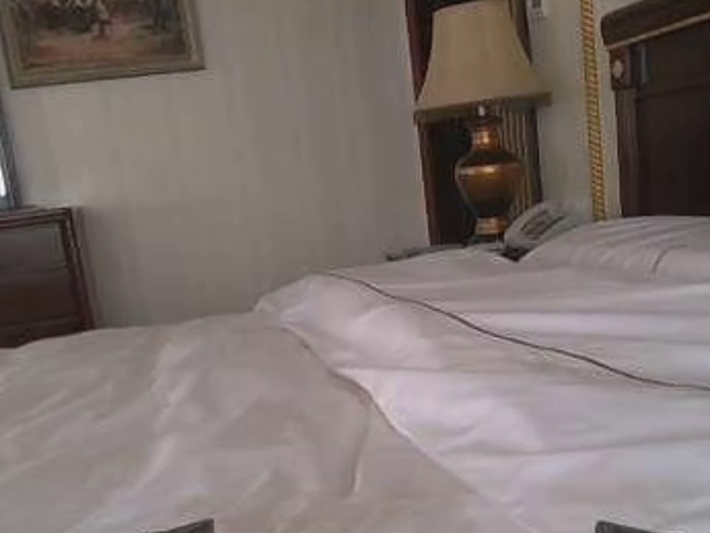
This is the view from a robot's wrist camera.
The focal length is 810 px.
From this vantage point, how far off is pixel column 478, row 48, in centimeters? 245.6 centimeters.
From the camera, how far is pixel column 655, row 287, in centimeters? 86.7 centimeters.
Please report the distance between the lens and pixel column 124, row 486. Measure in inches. 29.1 inches.
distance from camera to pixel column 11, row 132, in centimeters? 346.9 centimeters.
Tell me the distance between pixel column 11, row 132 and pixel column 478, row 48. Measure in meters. 2.074 meters.
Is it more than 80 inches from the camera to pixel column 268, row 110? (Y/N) Y.
